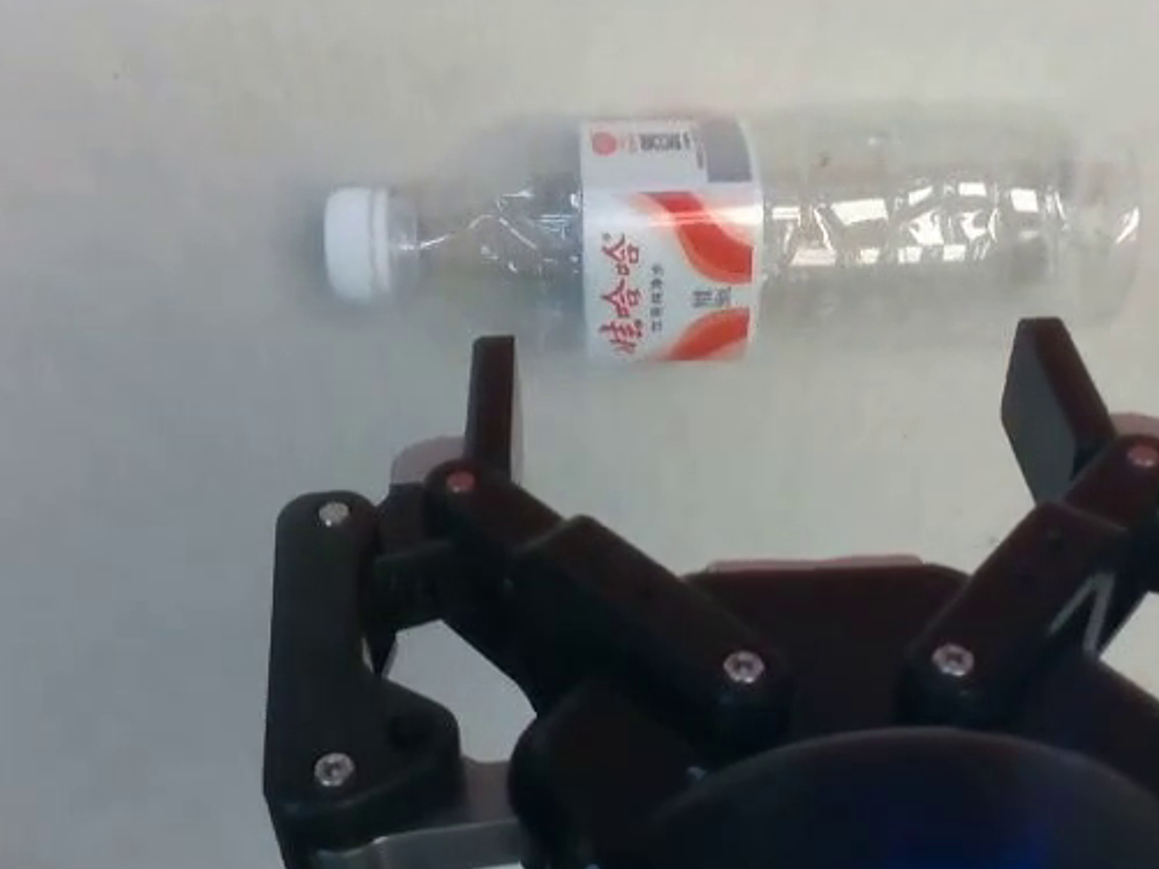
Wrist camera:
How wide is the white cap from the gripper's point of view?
approximately 0.7 in
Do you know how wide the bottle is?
approximately 2.6 in
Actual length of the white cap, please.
approximately 1.2 in
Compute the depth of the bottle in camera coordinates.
approximately 14.9 in
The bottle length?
approximately 8.8 in
